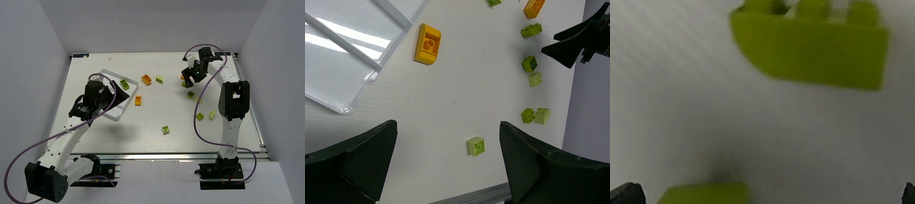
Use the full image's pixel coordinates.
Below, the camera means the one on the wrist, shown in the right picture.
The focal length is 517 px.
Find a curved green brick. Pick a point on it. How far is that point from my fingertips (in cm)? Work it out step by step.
Where the fingertips would meet: at (772, 195), depth ≈ 14.9 cm
Curved green brick: at (814, 40), depth ≈ 15.2 cm
Ahead = object depth − fingertip depth = 15.2 − 14.9 = 0.3 cm
Right of the fingertips ≈ 1.2 cm
Down from the fingertips ≈ -4.5 cm
Total distance = √(ahead² + right² + down²) = √(0.3² + 1.2² + (-4.5)²) = 4.7 cm
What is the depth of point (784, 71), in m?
0.156
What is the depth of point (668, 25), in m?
0.185
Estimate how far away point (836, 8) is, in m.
0.177
